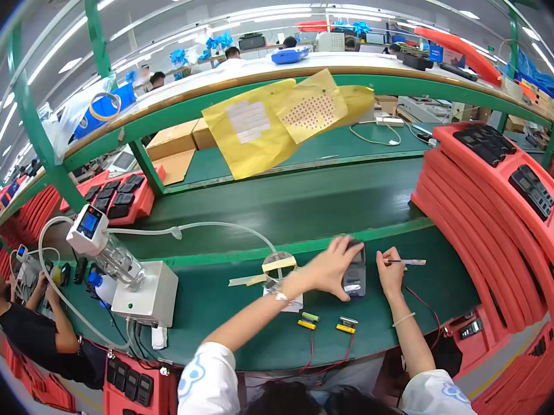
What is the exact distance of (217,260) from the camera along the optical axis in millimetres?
590

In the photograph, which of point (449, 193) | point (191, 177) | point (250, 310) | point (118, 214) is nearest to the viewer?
point (250, 310)

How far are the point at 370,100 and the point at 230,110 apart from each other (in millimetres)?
249

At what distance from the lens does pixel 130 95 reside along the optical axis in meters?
0.44

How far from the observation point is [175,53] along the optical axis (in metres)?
2.10

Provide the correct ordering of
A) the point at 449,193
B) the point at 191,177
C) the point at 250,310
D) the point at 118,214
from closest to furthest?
the point at 250,310 < the point at 449,193 < the point at 118,214 < the point at 191,177

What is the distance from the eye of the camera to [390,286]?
40.6cm

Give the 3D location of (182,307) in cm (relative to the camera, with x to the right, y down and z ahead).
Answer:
(-25.5, 27.0, 49.0)

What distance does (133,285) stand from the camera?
43.2 cm

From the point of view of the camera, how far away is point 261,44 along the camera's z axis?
7.340 feet

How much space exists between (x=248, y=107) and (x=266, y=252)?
409 mm

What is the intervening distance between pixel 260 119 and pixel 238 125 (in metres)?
0.04

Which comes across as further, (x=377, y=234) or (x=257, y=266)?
(x=257, y=266)

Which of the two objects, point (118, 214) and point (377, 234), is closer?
point (377, 234)

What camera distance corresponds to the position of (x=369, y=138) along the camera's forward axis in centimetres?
93.0

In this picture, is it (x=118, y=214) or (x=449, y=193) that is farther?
(x=118, y=214)

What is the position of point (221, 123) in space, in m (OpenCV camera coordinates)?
(-0.097, -0.147, 0.343)

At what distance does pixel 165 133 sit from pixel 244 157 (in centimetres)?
91.0

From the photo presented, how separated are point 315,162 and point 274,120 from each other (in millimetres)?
523

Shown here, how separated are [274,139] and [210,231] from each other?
49.38 inches

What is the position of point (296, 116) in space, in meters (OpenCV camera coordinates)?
(0.033, -0.158, 0.344)

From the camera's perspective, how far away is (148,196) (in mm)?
784

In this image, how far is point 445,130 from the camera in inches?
14.29
